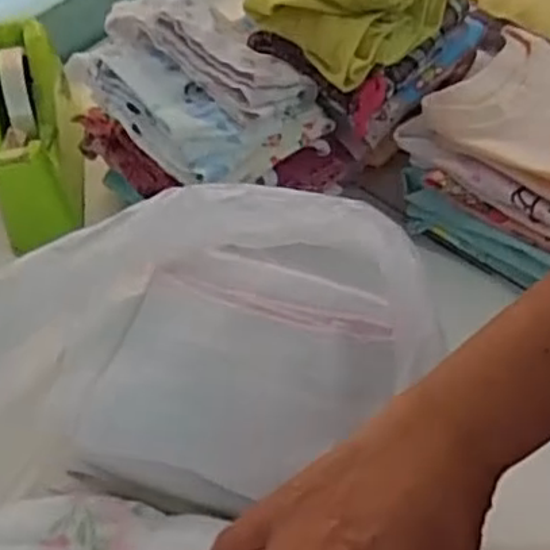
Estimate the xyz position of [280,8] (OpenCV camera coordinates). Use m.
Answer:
(0.004, -0.204, 0.620)

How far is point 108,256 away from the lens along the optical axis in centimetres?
39.9

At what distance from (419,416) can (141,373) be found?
0.527 ft

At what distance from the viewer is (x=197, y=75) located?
2.093 feet

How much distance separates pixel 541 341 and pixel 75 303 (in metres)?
0.222

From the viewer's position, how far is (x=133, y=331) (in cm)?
43.9

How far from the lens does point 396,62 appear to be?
650mm

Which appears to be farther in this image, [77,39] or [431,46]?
[77,39]

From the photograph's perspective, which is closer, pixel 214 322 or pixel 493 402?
pixel 493 402

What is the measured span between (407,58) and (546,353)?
389 millimetres

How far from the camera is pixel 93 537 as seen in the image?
40.3cm

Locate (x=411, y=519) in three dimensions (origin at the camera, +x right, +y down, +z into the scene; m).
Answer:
(0.052, 0.092, 0.314)

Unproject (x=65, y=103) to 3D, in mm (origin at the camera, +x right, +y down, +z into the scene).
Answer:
(-198, -163, 784)

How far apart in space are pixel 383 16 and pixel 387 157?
0.137 m

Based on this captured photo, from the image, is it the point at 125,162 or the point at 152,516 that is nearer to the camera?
the point at 152,516

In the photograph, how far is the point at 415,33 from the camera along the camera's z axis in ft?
2.100

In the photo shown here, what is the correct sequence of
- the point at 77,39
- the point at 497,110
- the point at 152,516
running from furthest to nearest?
the point at 77,39, the point at 497,110, the point at 152,516

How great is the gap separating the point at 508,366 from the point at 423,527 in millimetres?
71

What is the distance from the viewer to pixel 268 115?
0.625 meters

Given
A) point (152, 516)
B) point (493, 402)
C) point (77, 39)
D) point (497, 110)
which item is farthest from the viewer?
point (77, 39)

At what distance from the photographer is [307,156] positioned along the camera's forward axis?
67.5 centimetres

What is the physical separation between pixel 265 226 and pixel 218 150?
9.31 inches

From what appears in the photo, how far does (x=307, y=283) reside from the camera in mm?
449
